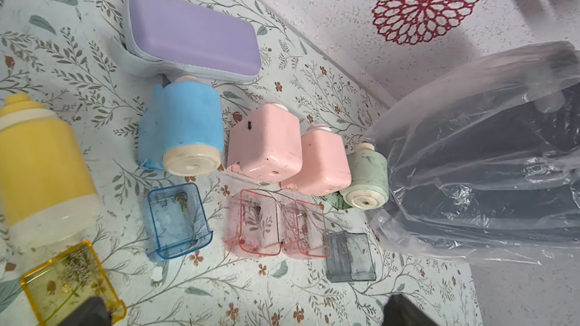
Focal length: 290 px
Measured sideways from the fingers, the position of the purple case located at (x=182, y=37) is 73 mm to the left.
The approach-axis offset between the TCP and the purple case located at (x=182, y=37) is 252 mm.
